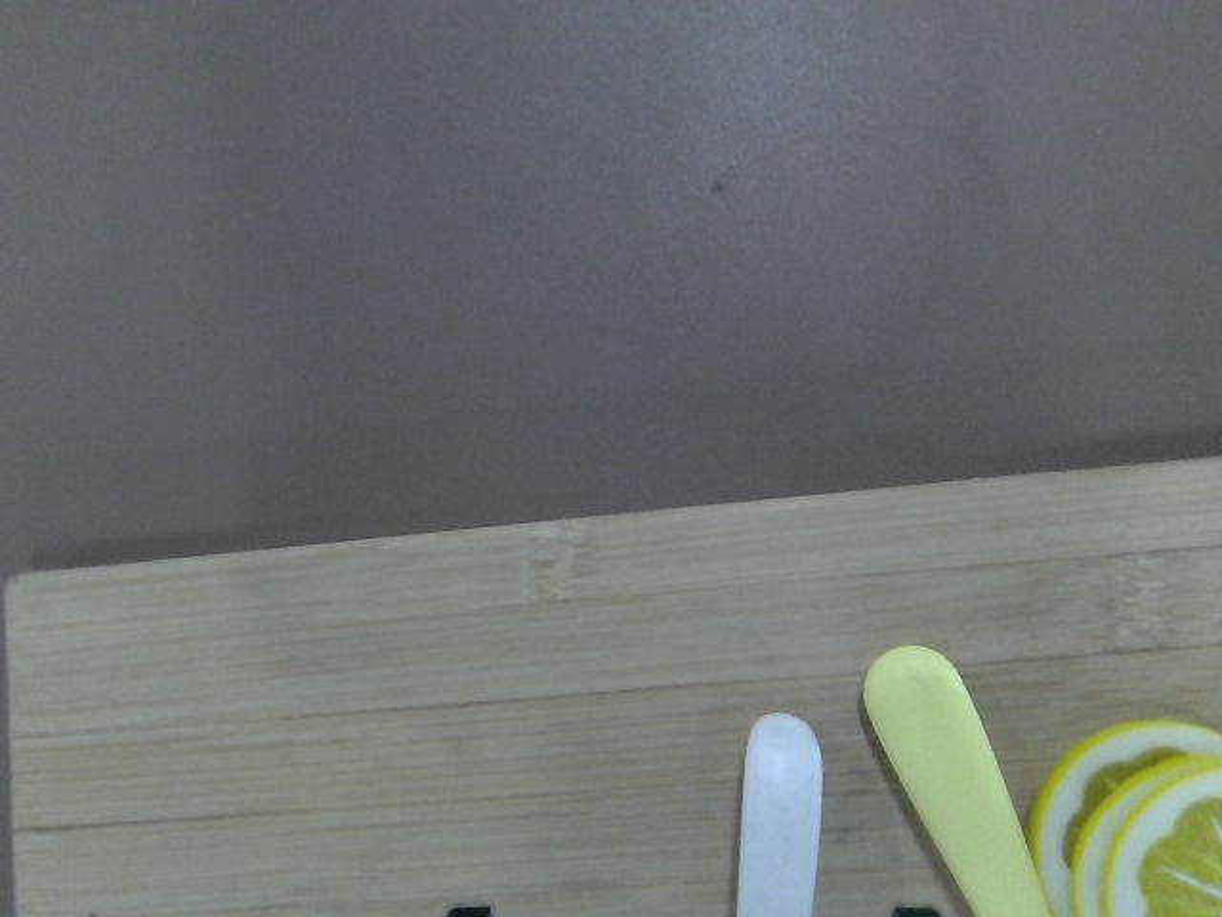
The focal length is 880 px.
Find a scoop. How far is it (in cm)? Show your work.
Pixel: (919, 702)
Edges: (915, 807), (999, 770)
Size in the image = sqrt((999 - 915)**2 + (807 - 770)**2) = 92 px
Physical size ~ 2.0 cm
Depth = focal length * physical size / size in the image = 880 * 2.0 / 92 = 19.1 cm
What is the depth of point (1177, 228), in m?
0.225
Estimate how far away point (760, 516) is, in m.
0.211
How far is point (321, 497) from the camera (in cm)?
23.7
